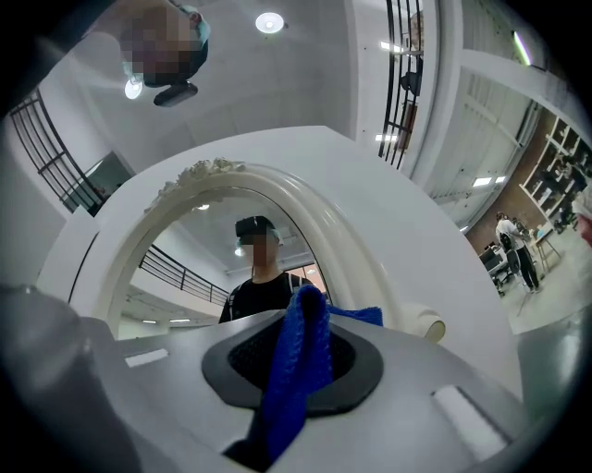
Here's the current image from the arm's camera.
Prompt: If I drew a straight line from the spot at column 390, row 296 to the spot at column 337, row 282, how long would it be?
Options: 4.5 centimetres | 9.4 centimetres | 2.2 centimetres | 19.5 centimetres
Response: 4.5 centimetres

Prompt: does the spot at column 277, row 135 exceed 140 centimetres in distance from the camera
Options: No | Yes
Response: No

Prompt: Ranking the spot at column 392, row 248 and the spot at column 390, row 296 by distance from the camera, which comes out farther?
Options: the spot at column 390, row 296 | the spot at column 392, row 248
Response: the spot at column 392, row 248

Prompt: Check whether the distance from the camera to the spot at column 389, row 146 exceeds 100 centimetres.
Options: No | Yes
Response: Yes

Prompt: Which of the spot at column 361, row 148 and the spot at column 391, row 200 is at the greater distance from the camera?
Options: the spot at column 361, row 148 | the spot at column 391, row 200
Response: the spot at column 361, row 148

